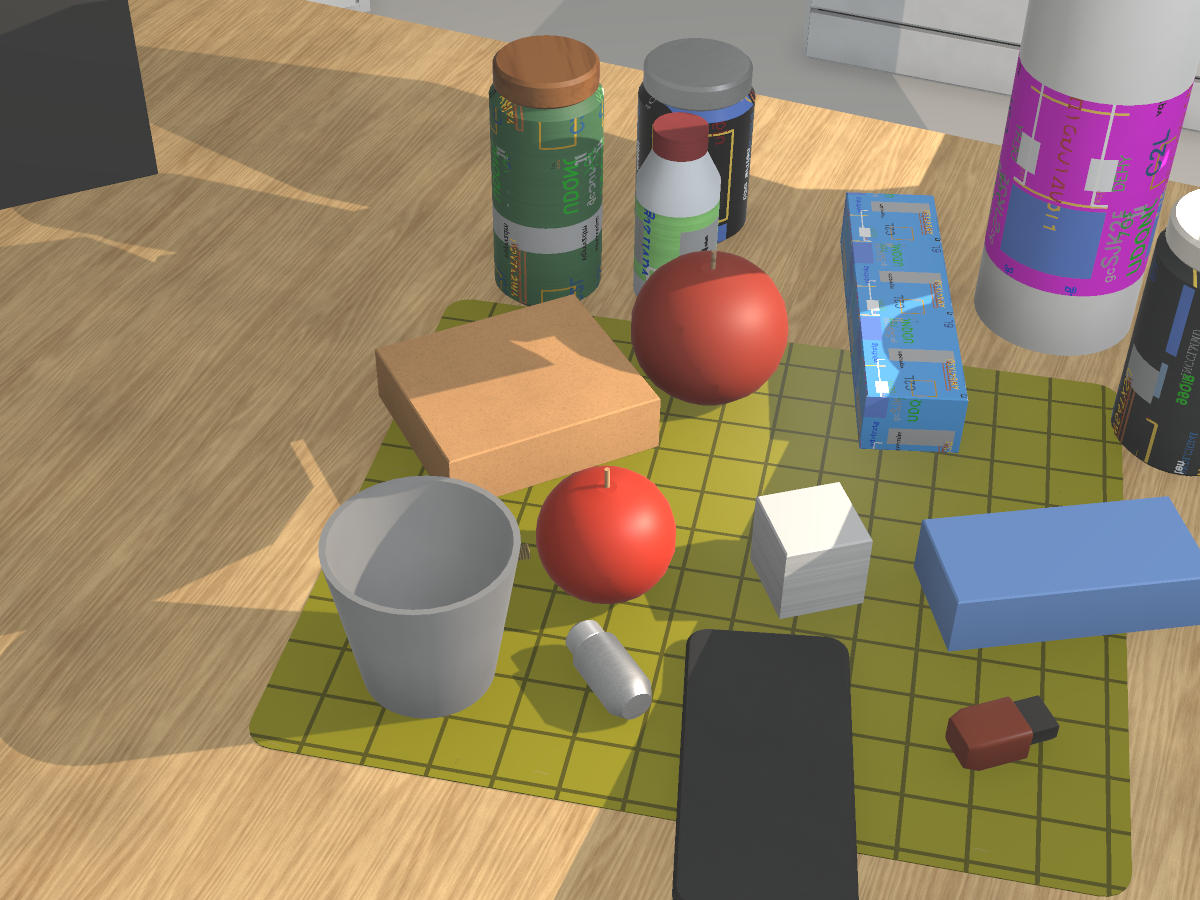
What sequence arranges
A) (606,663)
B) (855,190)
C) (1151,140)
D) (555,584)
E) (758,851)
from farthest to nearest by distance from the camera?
(855,190) → (1151,140) → (555,584) → (606,663) → (758,851)

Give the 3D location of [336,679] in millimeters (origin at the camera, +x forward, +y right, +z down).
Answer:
(776, -117, 102)

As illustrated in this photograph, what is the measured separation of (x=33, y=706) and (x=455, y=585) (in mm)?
190

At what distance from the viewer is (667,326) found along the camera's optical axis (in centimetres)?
88.1

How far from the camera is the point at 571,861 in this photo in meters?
0.70

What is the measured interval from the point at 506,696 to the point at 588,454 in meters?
0.16

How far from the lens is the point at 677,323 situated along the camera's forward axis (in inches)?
34.56

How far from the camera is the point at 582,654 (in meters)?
0.77

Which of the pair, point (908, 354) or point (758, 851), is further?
point (908, 354)

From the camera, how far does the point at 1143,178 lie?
895mm

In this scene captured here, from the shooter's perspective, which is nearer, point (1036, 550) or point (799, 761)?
point (799, 761)

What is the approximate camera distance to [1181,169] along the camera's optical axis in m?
2.39

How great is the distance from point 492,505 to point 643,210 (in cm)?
26.6

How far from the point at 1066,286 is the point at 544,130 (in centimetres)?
28.9

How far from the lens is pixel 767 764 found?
733mm

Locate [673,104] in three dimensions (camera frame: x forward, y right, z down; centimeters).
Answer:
(97.7, 4.1, -19.2)

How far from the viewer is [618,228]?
1054mm
